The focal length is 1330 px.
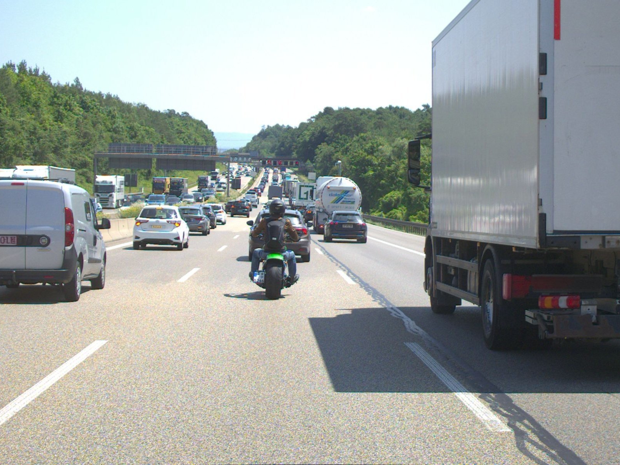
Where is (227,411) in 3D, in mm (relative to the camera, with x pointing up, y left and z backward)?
(-1328, 618, -9926)

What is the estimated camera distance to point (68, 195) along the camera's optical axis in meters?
19.8

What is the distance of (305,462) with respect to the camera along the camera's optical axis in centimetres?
794

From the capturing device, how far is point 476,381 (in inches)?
464

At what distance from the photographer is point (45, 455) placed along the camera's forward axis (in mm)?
8036

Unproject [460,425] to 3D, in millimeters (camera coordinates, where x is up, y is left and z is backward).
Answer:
(-1341, -1057, -9309)

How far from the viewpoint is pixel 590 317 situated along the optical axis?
38.0 feet

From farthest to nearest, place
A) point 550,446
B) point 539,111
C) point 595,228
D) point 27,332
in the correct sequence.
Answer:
point 27,332 > point 539,111 > point 595,228 > point 550,446

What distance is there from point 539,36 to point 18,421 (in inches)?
225

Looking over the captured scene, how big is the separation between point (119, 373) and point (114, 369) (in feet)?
0.92

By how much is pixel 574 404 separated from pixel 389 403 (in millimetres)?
1463

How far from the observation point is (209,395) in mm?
10564

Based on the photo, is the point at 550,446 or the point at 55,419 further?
the point at 55,419

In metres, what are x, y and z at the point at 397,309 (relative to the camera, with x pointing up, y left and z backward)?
(-1.15, -1.34, -20.17)

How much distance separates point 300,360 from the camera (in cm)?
1311

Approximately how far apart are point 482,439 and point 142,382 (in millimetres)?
3601

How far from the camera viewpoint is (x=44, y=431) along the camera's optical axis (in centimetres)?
889

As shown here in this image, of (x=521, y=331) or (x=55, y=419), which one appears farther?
(x=521, y=331)

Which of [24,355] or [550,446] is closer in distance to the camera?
[550,446]

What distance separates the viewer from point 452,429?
9168 millimetres

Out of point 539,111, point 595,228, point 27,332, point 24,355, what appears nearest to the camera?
point 595,228

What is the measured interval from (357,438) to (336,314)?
1013 cm

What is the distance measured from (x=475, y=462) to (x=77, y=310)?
11308mm
